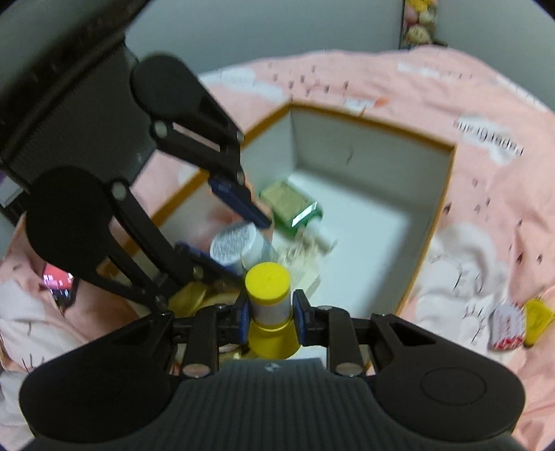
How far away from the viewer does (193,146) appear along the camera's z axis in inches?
5.33

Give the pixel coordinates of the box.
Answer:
[434, 215]

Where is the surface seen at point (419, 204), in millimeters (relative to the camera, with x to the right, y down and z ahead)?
(183, -37, 288)

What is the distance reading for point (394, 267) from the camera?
26.4 centimetres

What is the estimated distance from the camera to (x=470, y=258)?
0.782ft

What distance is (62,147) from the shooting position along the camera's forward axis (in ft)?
0.263

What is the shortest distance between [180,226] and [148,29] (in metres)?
1.139

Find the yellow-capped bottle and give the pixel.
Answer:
[268, 295]

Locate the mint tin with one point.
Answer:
(506, 328)

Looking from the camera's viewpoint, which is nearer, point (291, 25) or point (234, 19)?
point (234, 19)

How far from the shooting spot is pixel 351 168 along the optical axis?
322 mm

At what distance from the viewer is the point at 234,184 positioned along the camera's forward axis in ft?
0.534

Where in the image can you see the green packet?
[291,205]

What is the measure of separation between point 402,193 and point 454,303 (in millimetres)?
149

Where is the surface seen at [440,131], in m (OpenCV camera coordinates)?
(0.318, -0.194, 0.394)

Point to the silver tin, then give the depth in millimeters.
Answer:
(236, 245), 176 millimeters

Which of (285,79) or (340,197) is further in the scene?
(285,79)

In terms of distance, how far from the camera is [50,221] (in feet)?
0.265

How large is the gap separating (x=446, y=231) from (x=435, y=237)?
0.017m

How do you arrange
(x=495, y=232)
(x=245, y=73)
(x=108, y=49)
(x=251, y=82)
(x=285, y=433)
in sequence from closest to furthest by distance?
(x=285, y=433) < (x=108, y=49) < (x=495, y=232) < (x=251, y=82) < (x=245, y=73)

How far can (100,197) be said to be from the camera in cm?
10.1

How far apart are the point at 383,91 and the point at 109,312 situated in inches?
24.40
